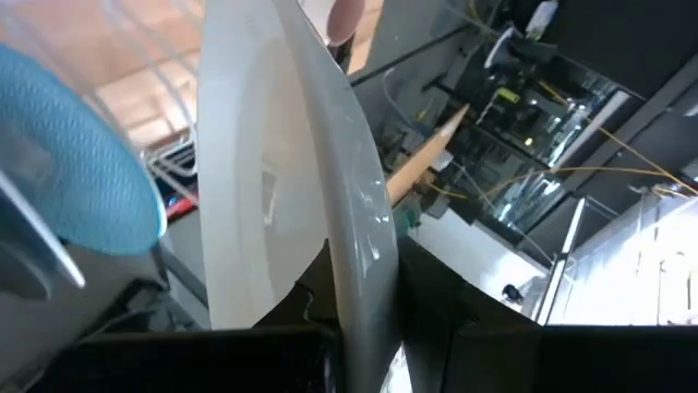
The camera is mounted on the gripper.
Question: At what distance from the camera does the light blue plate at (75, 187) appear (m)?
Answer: 0.237 m

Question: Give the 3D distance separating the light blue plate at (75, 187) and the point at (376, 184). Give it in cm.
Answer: 24.0 cm

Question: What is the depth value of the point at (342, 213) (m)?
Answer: 0.075 m

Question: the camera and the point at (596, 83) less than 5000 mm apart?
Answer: yes

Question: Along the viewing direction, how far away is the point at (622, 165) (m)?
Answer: 3.930 m

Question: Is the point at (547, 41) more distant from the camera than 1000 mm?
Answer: yes

